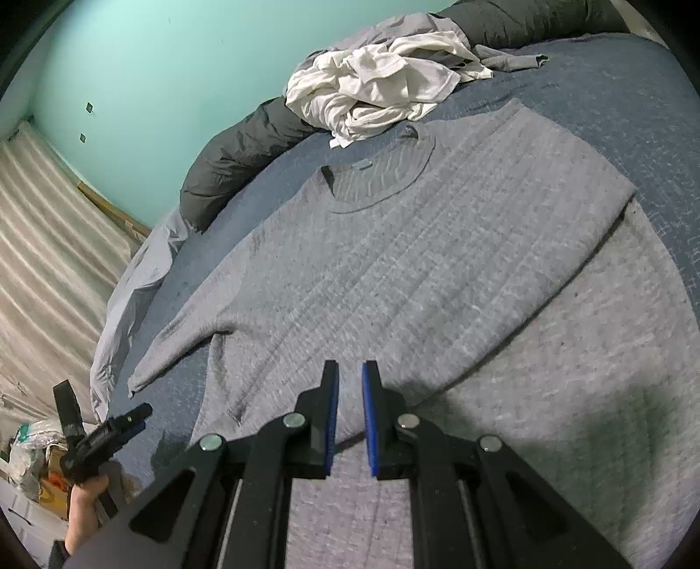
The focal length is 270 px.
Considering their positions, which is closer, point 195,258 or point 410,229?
point 410,229

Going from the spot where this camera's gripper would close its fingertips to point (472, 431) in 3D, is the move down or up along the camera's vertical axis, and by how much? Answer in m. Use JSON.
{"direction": "down", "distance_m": 0.031}

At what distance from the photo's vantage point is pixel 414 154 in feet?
0.908

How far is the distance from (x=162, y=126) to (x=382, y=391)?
60.88 inches

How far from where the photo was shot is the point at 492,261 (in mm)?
157

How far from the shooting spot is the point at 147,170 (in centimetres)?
112.9

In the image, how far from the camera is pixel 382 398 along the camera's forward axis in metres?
0.090

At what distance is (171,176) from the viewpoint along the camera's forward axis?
1.187 metres

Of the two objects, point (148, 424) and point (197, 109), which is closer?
point (148, 424)

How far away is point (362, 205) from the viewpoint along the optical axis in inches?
11.35

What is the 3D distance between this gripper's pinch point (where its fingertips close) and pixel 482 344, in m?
0.075

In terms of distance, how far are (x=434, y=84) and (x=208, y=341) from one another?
57.0 cm

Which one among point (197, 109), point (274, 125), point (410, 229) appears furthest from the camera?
point (197, 109)

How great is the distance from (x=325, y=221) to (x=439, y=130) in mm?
180

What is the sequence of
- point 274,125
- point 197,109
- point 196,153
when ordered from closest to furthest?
point 274,125, point 197,109, point 196,153

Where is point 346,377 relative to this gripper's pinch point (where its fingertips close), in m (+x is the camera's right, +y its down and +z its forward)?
(-0.002, 0.015, 0.048)

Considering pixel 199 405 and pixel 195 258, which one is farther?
pixel 195 258

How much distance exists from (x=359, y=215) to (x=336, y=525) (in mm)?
283

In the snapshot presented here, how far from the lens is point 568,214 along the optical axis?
0.423 ft

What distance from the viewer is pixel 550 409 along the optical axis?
3.77 inches

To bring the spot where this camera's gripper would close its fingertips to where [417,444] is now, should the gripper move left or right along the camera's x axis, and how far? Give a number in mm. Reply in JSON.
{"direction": "right", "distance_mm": 18}

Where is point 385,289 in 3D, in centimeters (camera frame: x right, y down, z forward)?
(2.9, -0.8, 20.2)

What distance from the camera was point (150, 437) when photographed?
340mm

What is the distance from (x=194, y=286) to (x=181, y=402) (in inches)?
12.80

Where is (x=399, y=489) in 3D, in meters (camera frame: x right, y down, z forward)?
(0.029, 0.106, 0.122)

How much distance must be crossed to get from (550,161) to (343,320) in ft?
0.728

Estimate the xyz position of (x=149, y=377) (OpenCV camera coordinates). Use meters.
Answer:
(-0.411, 0.158, 0.434)
